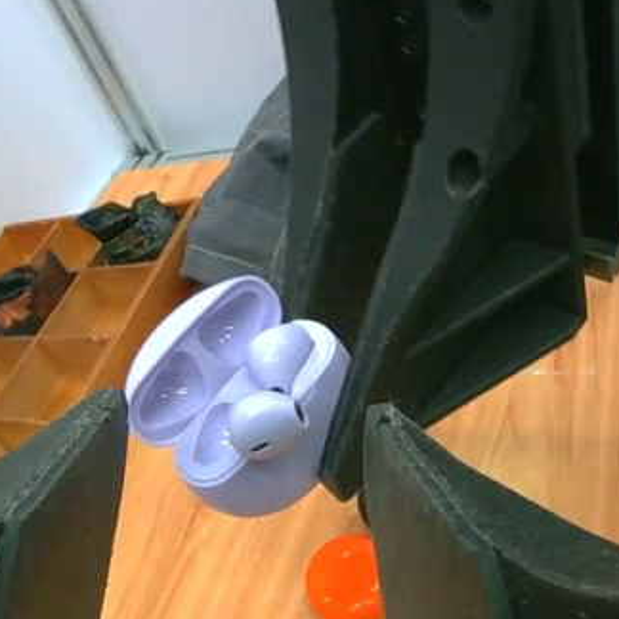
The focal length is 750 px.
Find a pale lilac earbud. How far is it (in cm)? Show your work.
Location: (264, 419)
Endpoints: (230, 441), (298, 407)
Size in pixels = √((298 - 230)² + (441 - 407)²) = 76 px
True size ≈ 1.7 cm
Distance = focal length · true size / size in pixels = 750 · 1.7 / 76 = 16.8 cm
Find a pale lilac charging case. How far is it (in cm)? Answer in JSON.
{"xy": [184, 381], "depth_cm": 17.5}
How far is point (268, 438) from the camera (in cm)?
16.1
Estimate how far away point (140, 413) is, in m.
0.169
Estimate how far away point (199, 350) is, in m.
0.173
